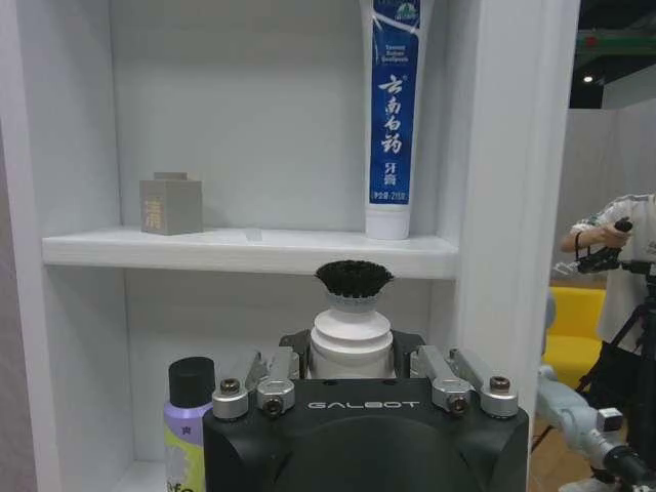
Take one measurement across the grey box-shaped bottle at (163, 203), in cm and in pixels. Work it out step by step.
Actual size ≈ 4.2 cm
Edges: (142, 204), (201, 202)
Size in pixels = sqrt((201 - 142)^2 + (204 - 202)^2) = 59 px
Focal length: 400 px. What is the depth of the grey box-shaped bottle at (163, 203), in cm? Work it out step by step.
Distance from the camera = focal length * actual size / size in pixels = 400 * 4.2 / 59 = 28.5 cm
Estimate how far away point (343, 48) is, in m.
0.31
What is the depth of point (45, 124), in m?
0.26
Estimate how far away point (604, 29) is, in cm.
367.4
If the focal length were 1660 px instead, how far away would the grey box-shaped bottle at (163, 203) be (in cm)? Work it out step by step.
Distance from the camera = focal length * actual size / size in pixels = 1660 * 4.2 / 59 = 118.2 cm
